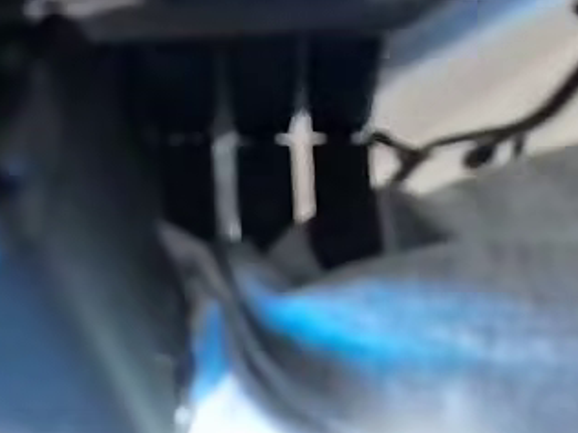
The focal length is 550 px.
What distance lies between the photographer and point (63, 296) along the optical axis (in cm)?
6.1

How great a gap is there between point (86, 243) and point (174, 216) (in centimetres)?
4.4

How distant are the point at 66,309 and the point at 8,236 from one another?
13mm

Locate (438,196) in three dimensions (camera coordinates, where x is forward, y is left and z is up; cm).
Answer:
(11.0, -2.9, 0.4)

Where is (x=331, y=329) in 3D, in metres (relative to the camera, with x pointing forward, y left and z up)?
(0.095, -0.007, -0.019)

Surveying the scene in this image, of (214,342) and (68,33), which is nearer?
(68,33)

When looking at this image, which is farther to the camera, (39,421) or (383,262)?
(383,262)

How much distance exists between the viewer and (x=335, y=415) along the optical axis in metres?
0.094

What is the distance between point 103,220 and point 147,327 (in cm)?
2.0

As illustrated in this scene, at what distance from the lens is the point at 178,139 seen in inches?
4.31

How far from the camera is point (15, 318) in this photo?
0.059m

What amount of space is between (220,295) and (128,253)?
0.090 ft

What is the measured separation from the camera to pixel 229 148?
112mm

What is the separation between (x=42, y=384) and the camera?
0.065 metres

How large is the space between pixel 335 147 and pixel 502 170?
0.106 ft

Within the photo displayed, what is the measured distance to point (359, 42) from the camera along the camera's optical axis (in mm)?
94

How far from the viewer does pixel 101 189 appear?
0.214 feet

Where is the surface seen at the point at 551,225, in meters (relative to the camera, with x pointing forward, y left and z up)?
(0.101, -0.045, -0.001)

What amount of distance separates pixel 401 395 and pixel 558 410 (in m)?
0.024

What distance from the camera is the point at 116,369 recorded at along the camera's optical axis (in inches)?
2.80

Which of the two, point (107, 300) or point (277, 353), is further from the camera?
point (277, 353)
